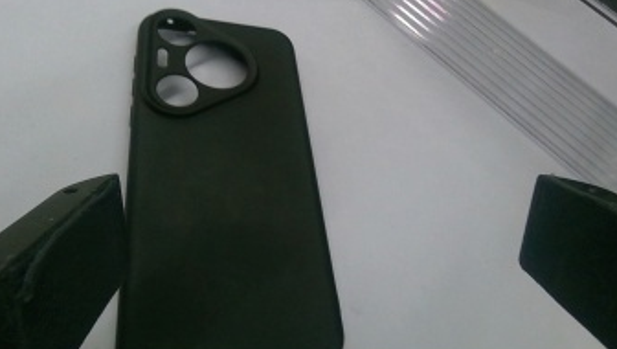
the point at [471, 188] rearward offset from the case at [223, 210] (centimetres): 6.3
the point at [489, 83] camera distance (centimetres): 26.5
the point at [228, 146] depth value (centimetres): 16.6
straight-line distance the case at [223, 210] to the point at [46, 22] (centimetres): 12.6
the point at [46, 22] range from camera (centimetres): 17.8
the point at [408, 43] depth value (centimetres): 25.9
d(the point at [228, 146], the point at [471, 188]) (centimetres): 12.9
